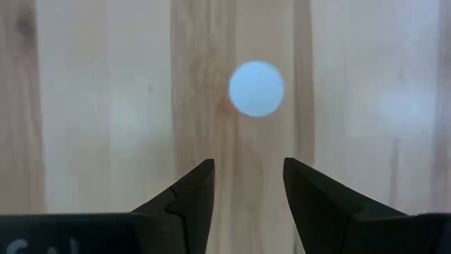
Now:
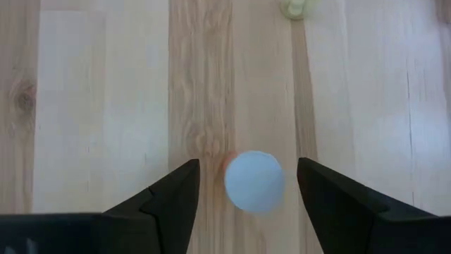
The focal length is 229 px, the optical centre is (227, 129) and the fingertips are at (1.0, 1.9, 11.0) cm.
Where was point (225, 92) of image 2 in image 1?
[226, 28]
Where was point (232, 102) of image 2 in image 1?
[234, 39]
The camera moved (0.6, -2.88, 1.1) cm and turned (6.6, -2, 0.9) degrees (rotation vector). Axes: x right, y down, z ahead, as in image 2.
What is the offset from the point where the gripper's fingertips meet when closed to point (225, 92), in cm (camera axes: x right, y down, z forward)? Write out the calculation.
Match in image 1: (226, 28)
Lens distortion: small
With the camera's turn undone = (226, 28) rotated by (-6.6, 2, -0.9) degrees = (233, 58)
Disparity in y = 58 − 92 = -34 px
Pixels from centre = 58 − 129 = -71 px
Depth = (focal length × move down − pixels from centre × move ahead) ÷ disparity = (229 × (-2.88) − (-71) × 1.1) ÷ (-34) = (-659.52 − (-78.1)) ÷ (-34) = -581.42 ÷ (-34) = 17.1 cm
Right of the camera = (x − centre x) × depth ÷ focal length = (225 − 227) × 17.1 ÷ 229 = -0.1 cm
Down from the camera = (y − centre y) × depth ÷ focal length = (92 − 129) × 17.1 ÷ 229 = -2.8 cm
Offset = (right, down, depth) − fingertips = (-0.1, -2.8, 17.1) − (1.0, 1.9, 11.0) = (-1.1, -4.7, 6.1) cm
Between the fingers? no
